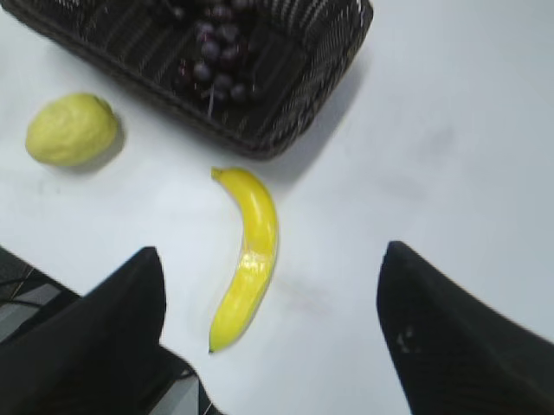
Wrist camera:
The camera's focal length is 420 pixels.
Prompt: Along the line the hand is pointing, how far ahead of the fingertips does the basket at [286, 129] lie? In cm, please.
Response: That'd be 23.8 cm.

Prompt: Need the left-right offset of the basket at [286, 129] wrt the fingertips. In cm, please.
Response: Roughly 1.4 cm right for the basket at [286, 129].

